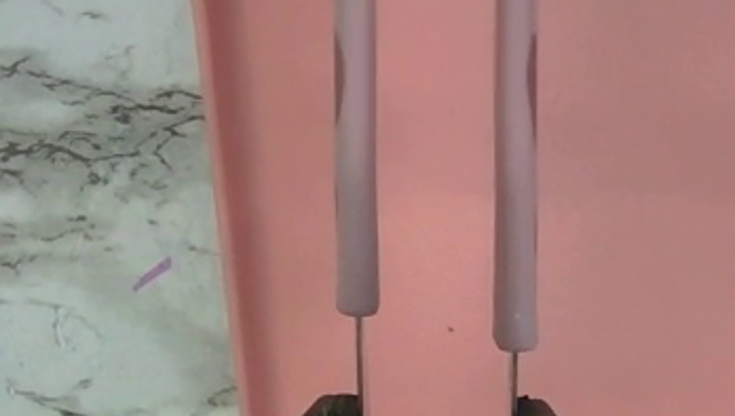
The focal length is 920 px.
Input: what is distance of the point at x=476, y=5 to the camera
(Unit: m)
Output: Close to 0.216 m.
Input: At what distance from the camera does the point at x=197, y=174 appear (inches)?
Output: Somewhere near 9.0 in.
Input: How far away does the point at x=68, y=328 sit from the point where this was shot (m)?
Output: The depth is 0.239 m.
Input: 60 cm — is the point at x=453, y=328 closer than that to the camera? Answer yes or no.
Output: Yes.
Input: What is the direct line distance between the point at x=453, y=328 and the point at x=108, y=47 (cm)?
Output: Straight line: 10.8 cm.
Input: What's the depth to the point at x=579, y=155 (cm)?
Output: 22.9 cm from the camera.
